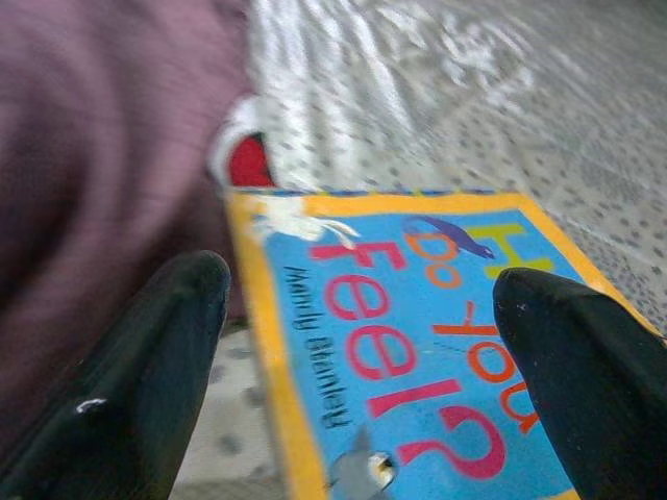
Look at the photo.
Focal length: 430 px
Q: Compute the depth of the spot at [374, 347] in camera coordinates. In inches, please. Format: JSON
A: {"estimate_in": 6.3}
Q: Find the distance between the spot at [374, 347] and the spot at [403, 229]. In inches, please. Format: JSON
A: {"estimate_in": 3.0}
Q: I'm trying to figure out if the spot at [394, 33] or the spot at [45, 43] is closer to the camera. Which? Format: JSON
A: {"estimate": "spot at [45, 43]"}
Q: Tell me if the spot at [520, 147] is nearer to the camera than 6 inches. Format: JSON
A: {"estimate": false}
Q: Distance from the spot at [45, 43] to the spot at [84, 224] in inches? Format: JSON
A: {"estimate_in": 1.9}
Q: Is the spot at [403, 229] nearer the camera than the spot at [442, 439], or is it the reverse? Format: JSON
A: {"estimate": "spot at [442, 439]"}
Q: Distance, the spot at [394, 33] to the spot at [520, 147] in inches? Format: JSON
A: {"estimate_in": 8.4}
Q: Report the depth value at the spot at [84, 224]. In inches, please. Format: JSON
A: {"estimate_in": 3.8}
